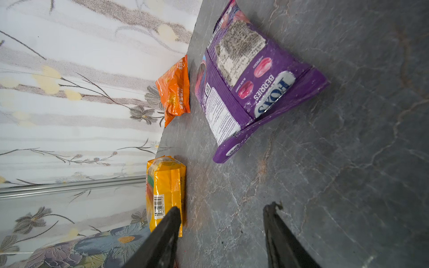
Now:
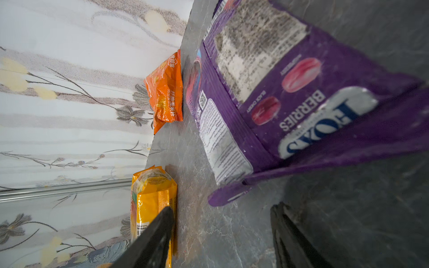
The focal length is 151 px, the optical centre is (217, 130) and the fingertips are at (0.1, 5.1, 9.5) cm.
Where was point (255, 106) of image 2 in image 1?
[240, 87]
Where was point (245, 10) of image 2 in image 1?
[233, 29]
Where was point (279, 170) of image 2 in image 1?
[255, 124]
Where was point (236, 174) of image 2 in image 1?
[231, 134]
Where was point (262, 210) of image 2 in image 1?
[248, 157]
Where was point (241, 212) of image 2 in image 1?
[235, 165]
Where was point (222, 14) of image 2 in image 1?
[220, 31]
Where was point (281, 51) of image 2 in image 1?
[253, 54]
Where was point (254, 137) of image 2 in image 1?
[240, 107]
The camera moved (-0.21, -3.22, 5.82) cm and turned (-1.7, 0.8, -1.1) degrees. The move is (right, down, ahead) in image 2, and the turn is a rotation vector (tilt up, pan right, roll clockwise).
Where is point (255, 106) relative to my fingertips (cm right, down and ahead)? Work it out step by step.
In image 1: (240, 87)
Lens distortion: small, but non-square pixels can throw off triangulation
Depth by eye ≈ 8.7 cm
Right of the camera = (x − centre x) × depth / focal length = (255 − 217) × 8.7 / 151 = 2.2 cm
Down from the camera = (y − centre y) × depth / focal length = (106 − 130) × 8.7 / 151 = -1.4 cm
Offset = (right, down, depth) − fingertips = (2.2, -1.4, 8.7) − (0.1, 5.1, 9.5) = (2.1, -6.5, -0.8) cm
Between the fingers? no
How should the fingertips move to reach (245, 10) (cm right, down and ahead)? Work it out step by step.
In image 1: (233, 29)
Lens distortion: small
Without the rotation = (233, 29) rotated by (1.7, -0.8, 1.1) degrees = (233, 23)
Disparity in y = 23 − 10 = 13 px
Pixels from centre = 23 − 130 = -107 px
Depth = (focal length × move down − pixels from centre × move ahead) / disparity = (151 × (-3.22) − (-107) × 5.82) / 13 = (-486.22 − (-622.74)) / 13 = 136.52 / 13 = 10.5 cm
Right of the camera ≈ 1.9 cm
Down from the camera ≈ -7.7 cm
Offset = (right, down, depth) − fingertips = (1.9, -7.7, 10.5) − (0.1, 5.1, 9.5) = (1.8, -12.8, 1.0) cm
Between the fingers? no
